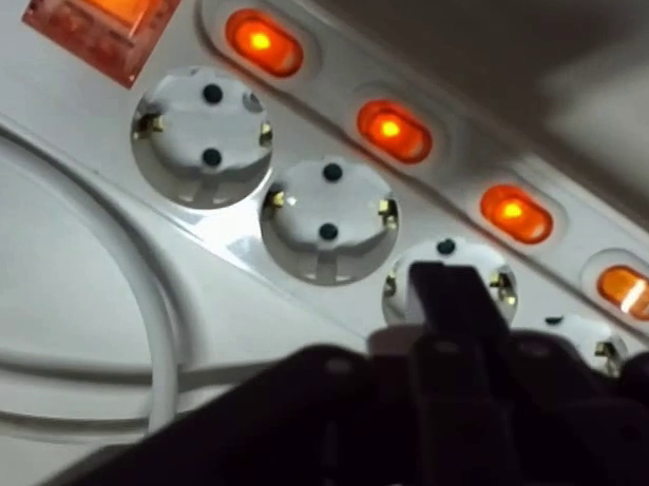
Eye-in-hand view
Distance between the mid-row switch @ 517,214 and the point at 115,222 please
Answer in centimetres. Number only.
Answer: 13
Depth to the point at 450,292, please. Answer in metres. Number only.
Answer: 0.15
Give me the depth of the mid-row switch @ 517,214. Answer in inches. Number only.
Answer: 9
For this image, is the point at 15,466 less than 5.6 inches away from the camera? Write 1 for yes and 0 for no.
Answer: 0
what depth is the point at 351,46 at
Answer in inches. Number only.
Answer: 8
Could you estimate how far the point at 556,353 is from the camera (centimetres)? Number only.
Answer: 13
